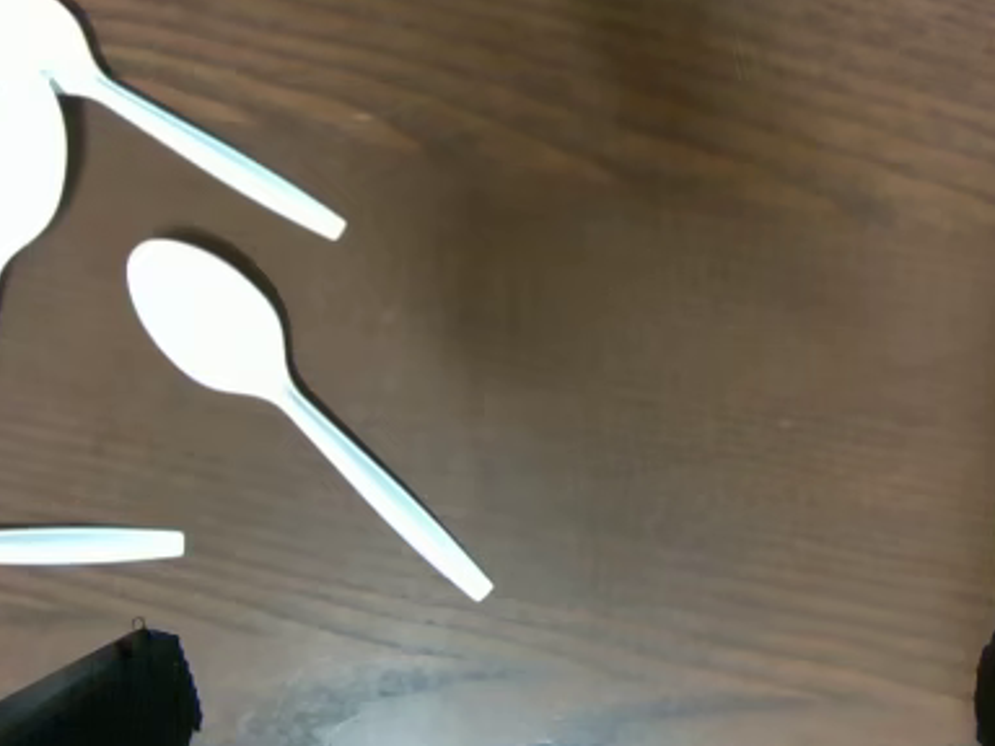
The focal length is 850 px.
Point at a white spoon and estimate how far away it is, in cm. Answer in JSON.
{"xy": [208, 314], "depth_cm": 29.6}
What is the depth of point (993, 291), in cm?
32.5
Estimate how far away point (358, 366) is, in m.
0.302
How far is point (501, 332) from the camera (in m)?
0.308
